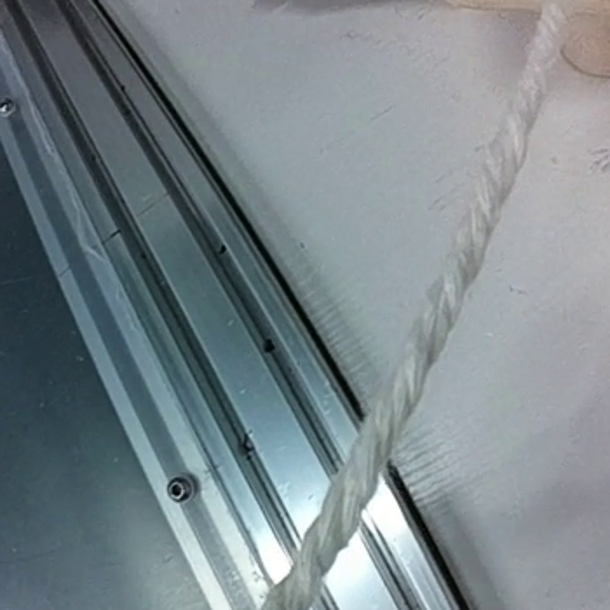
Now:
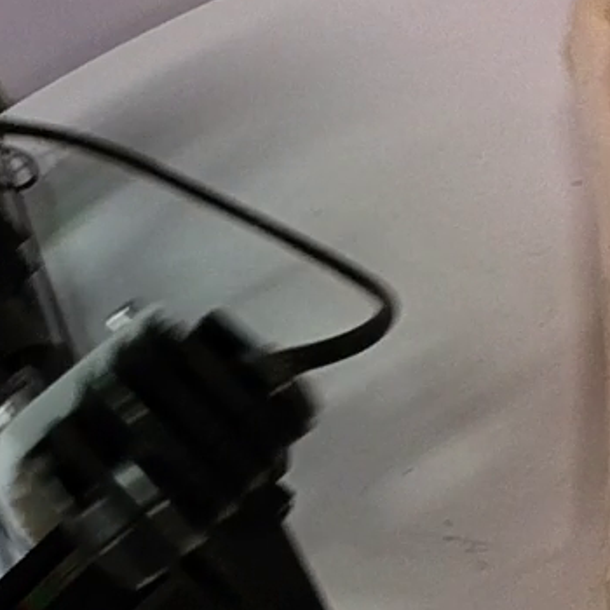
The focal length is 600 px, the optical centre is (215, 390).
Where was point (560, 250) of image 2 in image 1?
out of view
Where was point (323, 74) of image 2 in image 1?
out of view
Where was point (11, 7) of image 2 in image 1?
out of view
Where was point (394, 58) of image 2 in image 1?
out of view
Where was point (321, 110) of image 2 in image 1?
out of view
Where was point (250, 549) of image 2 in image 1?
out of view
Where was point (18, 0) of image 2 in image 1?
out of view
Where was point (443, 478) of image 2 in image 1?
out of view
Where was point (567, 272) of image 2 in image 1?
out of view
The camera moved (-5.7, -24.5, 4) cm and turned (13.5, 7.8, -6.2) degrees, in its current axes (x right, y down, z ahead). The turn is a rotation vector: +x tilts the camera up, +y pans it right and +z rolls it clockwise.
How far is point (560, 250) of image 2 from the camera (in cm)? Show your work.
Same point in image 1: out of view, so can't triangulate
Estimated depth ≈ 30.2 cm
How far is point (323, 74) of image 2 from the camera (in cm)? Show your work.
Same point in image 1: out of view, so can't triangulate
Estimated depth ≈ 39.7 cm
